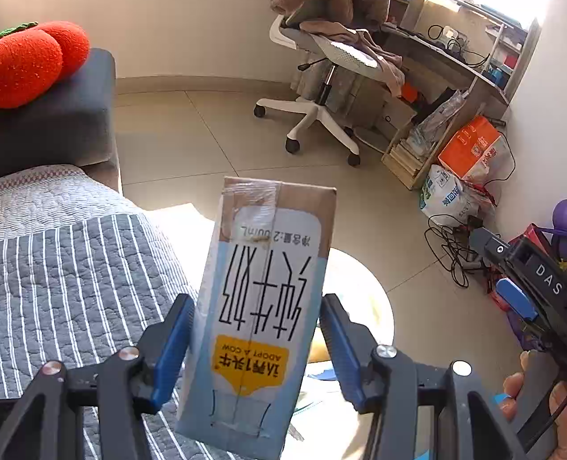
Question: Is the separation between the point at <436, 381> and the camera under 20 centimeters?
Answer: Yes.

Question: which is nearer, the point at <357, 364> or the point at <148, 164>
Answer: The point at <357, 364>.

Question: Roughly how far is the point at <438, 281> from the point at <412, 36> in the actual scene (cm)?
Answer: 114.6 centimeters.

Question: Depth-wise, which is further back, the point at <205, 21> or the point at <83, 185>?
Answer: The point at <205, 21>.

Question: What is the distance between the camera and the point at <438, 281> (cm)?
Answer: 90.1 centimeters.

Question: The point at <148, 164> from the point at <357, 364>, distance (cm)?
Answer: 91.0 centimeters.

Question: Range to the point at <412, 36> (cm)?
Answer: 99.6 centimeters.

